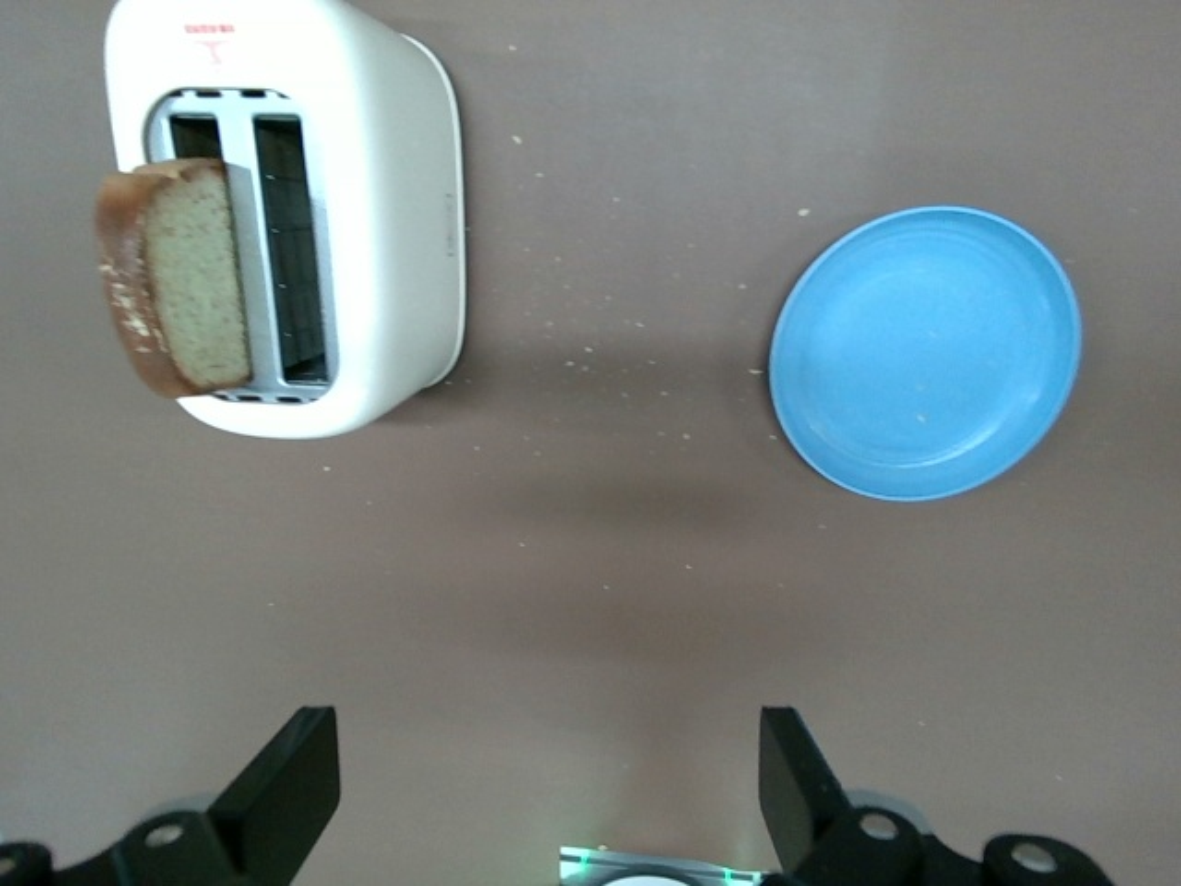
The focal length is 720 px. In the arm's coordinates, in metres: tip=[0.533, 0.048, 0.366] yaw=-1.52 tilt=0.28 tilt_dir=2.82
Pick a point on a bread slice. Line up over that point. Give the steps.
Bread slice: pixel (161, 213)
Where the gripper would land: (635, 359)
Error right in the picture ≈ -0.189 m
Error up in the picture ≈ 0.111 m
Picture right, in the arm's axes = (cos(yaw), sin(yaw)) = (cos(-1.52), sin(-1.52)) = (0.051, -0.999)
Picture up, in the arm's axes = (-sin(yaw), cos(yaw)) = (0.999, 0.051)
Move = error right · picture right + error up · picture up = -0.189 · (0.051, -0.999) + 0.111 · (0.999, 0.051) = (0.101, 0.194) m
Target = tip + move = (0.533, 0.048) + (0.101, 0.194) = (0.634, 0.242) m
Length of the move = √(0.101² + 0.194²) = 0.219 m
Already lined up (within 0.02 m)? 0.219 ≥ 0.02, so no
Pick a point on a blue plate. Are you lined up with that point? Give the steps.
Blue plate: pixel (929, 340)
Where the gripper would land: (635, 359)
Error right in the picture ≈ 0.202 m
Error up in the picture ≈ 0.014 m
Picture right, in the arm's axes = (cos(yaw), sin(yaw)) = (cos(-1.52), sin(-1.52)) = (0.051, -0.999)
Picture up, in the arm's axes = (-sin(yaw), cos(yaw)) = (0.999, 0.051)
Move = error right · picture right + error up · picture up = 0.202 · (0.051, -0.999) + 0.014 · (0.999, 0.051) = (0.024, -0.201) m
Target = tip + move = (0.533, 0.048) + (0.024, -0.201) = (0.557, -0.153) m
Length of the move = √(0.024² + (-0.201)²) = 0.202 m
Lined up (within 0.02 m)? 0.202 ≥ 0.02, so no
